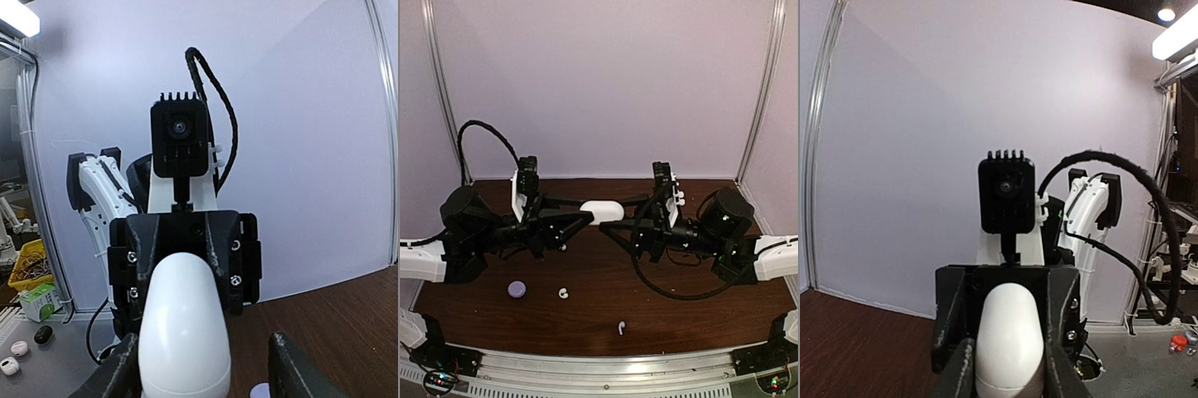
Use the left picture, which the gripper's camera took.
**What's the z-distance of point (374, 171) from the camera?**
~706 mm.

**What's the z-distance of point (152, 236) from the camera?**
~139 mm.

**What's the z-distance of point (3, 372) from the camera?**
~442 mm.

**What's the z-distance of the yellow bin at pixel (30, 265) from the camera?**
~901 mm.

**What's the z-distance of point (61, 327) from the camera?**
~653 mm.

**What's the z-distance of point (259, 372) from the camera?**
~446 mm.

